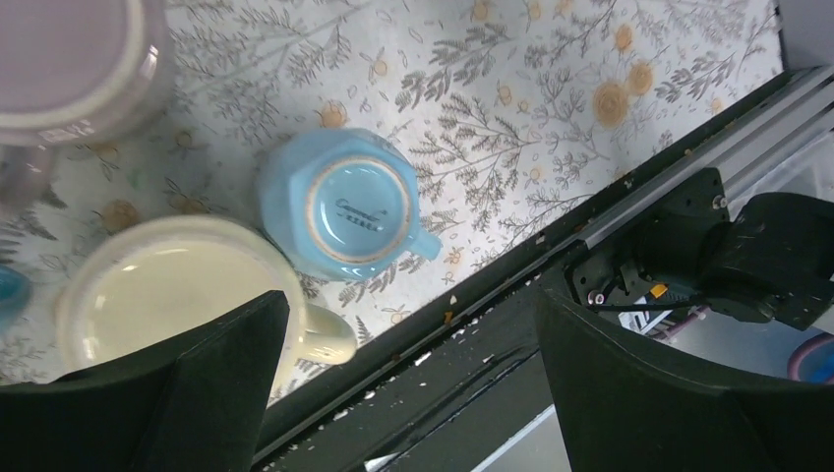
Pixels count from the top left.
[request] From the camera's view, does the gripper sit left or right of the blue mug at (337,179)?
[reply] Right
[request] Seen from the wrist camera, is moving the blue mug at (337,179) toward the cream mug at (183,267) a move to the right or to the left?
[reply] Left
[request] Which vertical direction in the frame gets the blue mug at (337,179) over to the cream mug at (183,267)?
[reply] Down
